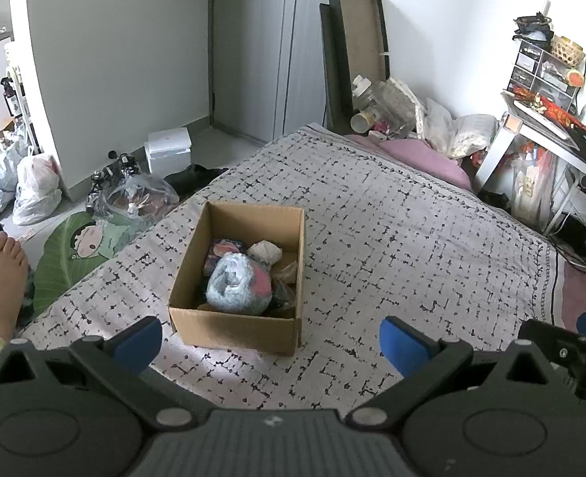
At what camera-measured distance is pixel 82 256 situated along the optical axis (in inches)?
41.15

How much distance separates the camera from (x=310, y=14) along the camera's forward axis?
45.36 inches

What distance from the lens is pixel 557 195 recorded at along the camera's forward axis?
0.864 meters

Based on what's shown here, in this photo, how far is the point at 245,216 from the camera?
508 mm

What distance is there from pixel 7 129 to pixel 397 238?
184.9 centimetres

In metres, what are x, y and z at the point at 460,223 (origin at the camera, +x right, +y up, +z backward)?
(0.357, 0.032, -0.646)

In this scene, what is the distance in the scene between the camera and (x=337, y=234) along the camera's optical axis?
0.602 meters

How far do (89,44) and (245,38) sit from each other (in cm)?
73.2

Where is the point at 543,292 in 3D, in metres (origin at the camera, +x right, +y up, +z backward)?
(0.517, -0.108, -0.539)

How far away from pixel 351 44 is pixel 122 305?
91.1 cm

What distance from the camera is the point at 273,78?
1436 millimetres

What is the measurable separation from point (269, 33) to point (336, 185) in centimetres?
102.8

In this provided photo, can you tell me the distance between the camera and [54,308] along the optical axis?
16.39 inches

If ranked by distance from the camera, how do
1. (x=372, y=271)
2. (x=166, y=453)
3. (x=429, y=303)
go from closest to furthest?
(x=166, y=453) < (x=429, y=303) < (x=372, y=271)

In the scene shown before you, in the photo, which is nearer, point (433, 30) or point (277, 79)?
point (433, 30)

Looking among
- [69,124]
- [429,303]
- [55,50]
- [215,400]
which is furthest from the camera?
[69,124]

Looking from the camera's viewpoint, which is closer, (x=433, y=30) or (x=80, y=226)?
(x=433, y=30)

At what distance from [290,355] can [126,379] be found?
374 mm

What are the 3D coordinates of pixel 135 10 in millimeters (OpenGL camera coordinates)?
(-641, 958, -1039)

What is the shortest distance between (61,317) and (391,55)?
1281mm

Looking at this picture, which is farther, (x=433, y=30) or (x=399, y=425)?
(x=433, y=30)

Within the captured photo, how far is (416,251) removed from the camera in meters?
0.582

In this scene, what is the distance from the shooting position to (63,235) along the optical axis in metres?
1.098
